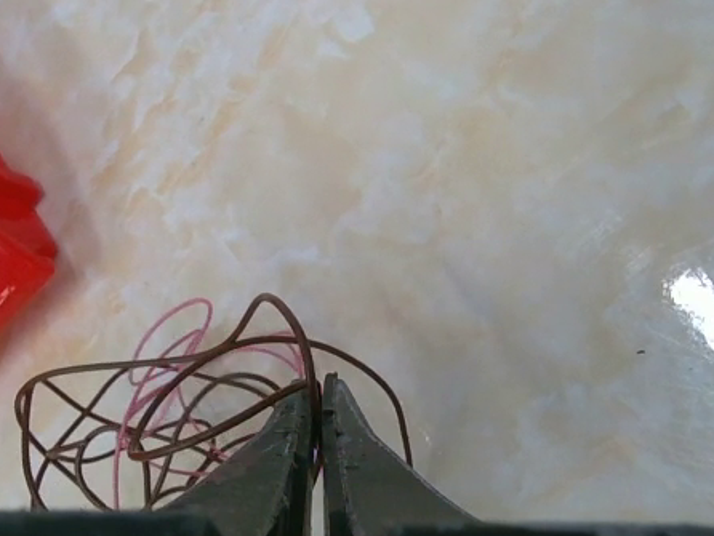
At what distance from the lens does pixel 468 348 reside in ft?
0.660

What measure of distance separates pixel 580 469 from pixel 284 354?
0.105 metres

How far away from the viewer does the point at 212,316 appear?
238 mm

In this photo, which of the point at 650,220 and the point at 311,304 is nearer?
the point at 650,220

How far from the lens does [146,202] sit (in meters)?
0.258

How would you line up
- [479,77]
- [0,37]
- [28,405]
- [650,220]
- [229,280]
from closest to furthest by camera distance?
[650,220] → [479,77] → [229,280] → [28,405] → [0,37]

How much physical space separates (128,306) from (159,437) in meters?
0.055

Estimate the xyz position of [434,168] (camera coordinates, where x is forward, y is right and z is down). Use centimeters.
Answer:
(21.6, 2.6, -3.3)

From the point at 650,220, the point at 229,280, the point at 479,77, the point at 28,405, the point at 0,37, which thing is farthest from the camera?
the point at 0,37

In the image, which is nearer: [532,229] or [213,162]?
[532,229]

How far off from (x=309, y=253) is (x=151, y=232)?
2.86 inches

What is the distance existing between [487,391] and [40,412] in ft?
0.622

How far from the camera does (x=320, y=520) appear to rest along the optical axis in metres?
0.086

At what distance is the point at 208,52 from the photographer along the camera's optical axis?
0.852 ft

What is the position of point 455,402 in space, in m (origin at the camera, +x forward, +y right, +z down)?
(0.200, 0.031, 0.043)

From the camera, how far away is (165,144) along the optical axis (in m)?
0.260

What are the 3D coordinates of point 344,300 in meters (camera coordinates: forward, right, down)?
(0.219, -0.004, 0.011)

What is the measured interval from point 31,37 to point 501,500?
0.292 metres

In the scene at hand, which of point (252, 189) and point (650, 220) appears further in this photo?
point (252, 189)

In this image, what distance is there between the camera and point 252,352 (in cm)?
22.9

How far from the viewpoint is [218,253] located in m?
0.241

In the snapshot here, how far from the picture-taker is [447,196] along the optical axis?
21.3 cm

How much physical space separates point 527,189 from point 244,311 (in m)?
0.109
